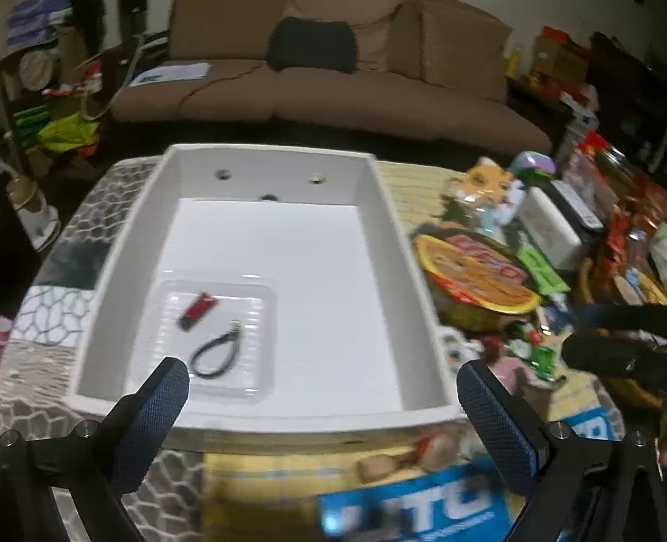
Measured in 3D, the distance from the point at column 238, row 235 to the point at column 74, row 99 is 1181 mm.
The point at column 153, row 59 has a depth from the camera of 1081 mm.
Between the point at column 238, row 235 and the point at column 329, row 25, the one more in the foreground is the point at column 238, row 235.
